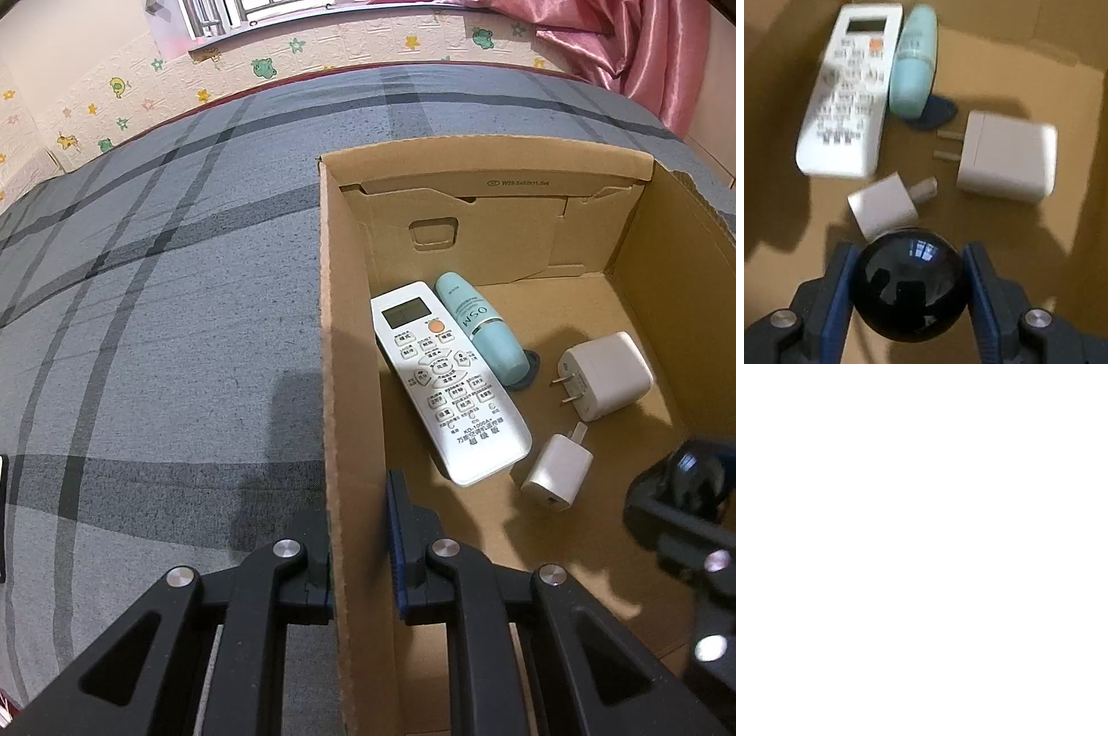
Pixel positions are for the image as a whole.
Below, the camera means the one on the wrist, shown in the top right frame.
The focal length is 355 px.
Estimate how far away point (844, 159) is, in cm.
18.8
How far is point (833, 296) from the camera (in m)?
0.087
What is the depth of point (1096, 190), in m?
0.195
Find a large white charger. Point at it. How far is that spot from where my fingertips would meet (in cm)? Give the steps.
Where the fingertips would meet: pixel (914, 258), depth ≈ 12.9 cm
Large white charger: pixel (1005, 156), depth ≈ 17.8 cm
Forward = object depth - fingertip depth = 17.8 - 12.9 = 4.9 cm
Right of the fingertips ≈ 4.8 cm
Down from the fingertips ≈ -3.9 cm
Distance = √(forward² + right² + down²) = √(4.9² + 4.8² + (-3.9)²) = 7.9 cm
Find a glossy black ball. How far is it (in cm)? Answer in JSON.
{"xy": [909, 285], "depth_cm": 9.7}
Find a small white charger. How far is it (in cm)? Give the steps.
Location: (886, 207)
Edge pixels: (857, 222), (936, 183)
Apparent size = √((936 - 857)² + (222 - 183)²) = 88 px
Real size ≈ 4.5 cm
Distance = focal length · real size / apparent size = 355 · 4.5 / 88 = 18.2 cm
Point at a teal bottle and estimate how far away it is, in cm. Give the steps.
Location: (914, 61)
Edge pixels: (894, 58), (936, 66)
Apparent size = √((936 - 894)² + (66 - 58)²) = 43 px
Real size ≈ 2.6 cm
Distance = focal length · real size / apparent size = 355 · 2.6 / 43 = 21.5 cm
